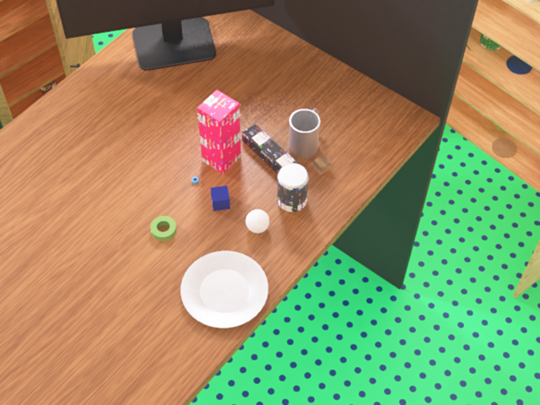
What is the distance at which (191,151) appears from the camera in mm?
2296

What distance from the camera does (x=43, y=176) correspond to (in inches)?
88.46

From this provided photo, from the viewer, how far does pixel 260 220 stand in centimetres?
211.3

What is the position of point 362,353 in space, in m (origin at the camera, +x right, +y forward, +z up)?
(0.312, 2.991, -0.509)

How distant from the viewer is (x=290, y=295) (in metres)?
3.11

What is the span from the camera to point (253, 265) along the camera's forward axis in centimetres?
208.6

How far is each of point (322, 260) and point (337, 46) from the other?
98.6cm

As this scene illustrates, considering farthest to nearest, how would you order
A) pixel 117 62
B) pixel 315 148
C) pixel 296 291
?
pixel 296 291, pixel 117 62, pixel 315 148

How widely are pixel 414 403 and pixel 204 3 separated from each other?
4.742ft

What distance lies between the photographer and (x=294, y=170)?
2.13 metres

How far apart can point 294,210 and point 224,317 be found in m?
0.34

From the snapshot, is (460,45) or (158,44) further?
(158,44)

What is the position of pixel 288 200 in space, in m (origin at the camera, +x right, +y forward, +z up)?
(0.044, 2.146, 0.005)

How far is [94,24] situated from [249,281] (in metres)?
0.84

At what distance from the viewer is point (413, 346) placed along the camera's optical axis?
3006mm

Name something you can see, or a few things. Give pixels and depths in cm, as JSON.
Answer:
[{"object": "block", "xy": [322, 164], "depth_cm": 223.5}, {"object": "ball", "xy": [257, 221], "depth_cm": 211.2}]

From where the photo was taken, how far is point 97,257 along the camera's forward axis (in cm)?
211.3

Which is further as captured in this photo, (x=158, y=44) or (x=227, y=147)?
(x=158, y=44)
